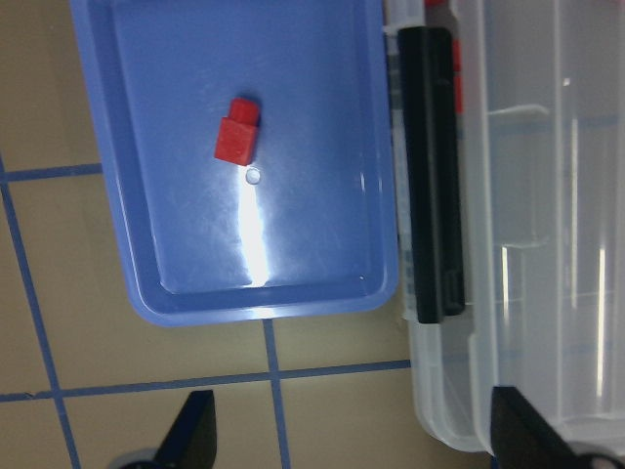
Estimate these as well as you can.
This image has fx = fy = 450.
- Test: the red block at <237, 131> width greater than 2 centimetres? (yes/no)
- yes
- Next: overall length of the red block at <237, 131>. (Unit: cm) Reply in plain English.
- From one end to the other, the red block at <237, 131> is roughly 5.8 centimetres.
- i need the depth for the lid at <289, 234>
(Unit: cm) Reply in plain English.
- Measured from the camera, the lid at <289, 234> is 45.9 centimetres away.
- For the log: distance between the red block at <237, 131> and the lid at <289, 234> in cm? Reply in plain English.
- The Euclidean distance from the red block at <237, 131> to the lid at <289, 234> measures 11.4 centimetres.
